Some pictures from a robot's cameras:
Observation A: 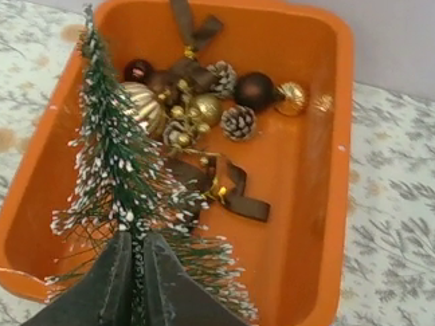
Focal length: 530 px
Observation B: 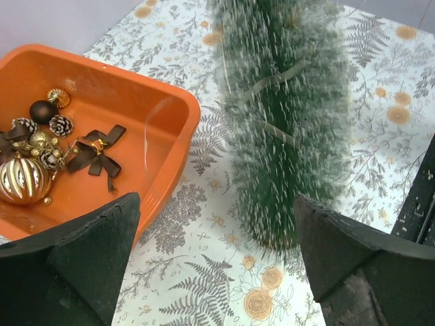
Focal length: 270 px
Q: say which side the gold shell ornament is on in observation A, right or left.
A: Left.
